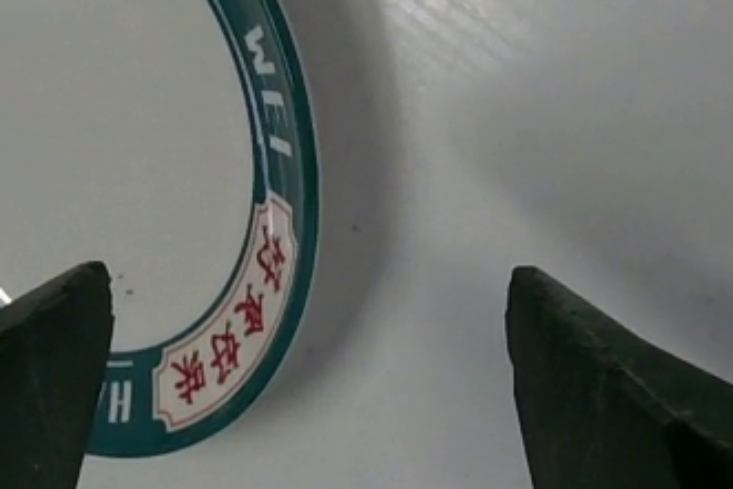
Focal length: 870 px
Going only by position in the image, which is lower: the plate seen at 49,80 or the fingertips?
the fingertips
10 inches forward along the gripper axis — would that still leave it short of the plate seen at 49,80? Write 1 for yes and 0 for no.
0
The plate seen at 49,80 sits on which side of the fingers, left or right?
left
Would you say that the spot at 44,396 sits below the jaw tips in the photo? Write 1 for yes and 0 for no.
1
